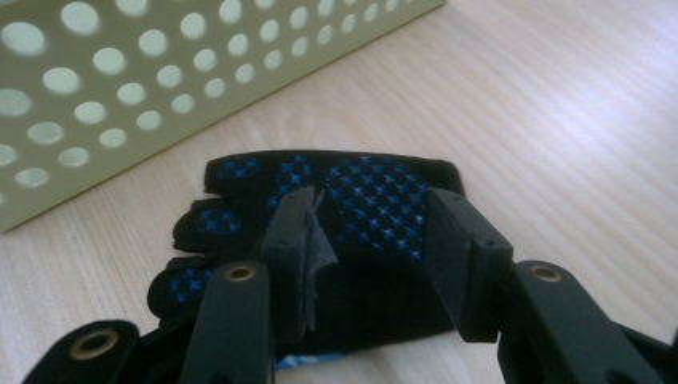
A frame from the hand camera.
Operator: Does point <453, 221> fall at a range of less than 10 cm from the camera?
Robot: Yes
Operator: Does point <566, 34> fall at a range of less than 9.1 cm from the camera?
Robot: No
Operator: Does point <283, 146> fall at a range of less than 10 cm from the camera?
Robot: No
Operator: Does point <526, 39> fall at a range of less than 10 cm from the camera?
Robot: No
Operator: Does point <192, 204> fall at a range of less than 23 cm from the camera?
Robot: Yes
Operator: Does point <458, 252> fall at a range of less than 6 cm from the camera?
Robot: No
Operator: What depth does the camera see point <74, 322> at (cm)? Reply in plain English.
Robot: I'd say 12.5 cm.
